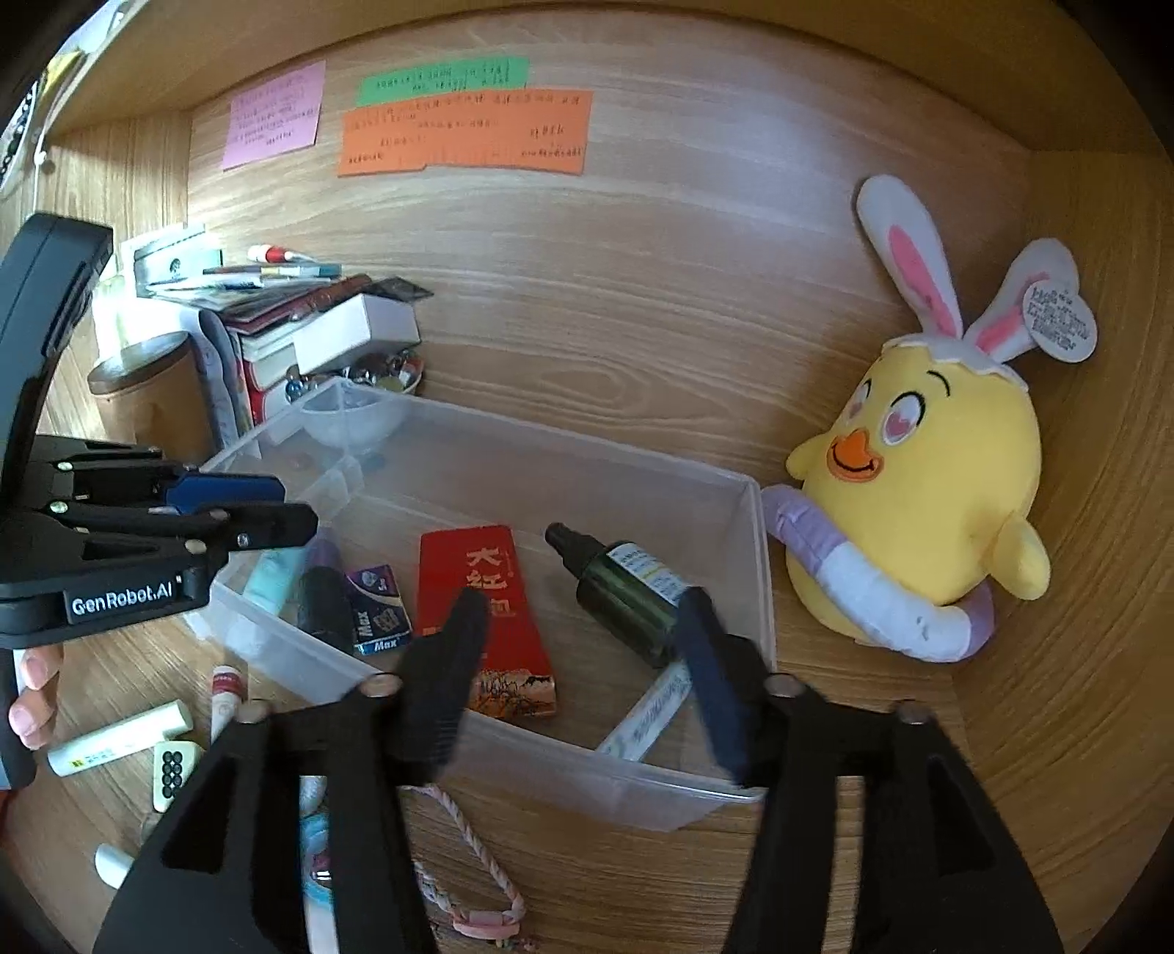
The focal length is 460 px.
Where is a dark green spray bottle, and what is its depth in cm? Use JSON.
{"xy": [629, 591], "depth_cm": 20.2}
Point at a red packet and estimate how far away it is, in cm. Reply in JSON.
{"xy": [515, 680], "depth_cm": 16.2}
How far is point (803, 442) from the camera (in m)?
0.307
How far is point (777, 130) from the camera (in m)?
0.197
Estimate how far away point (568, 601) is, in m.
0.231
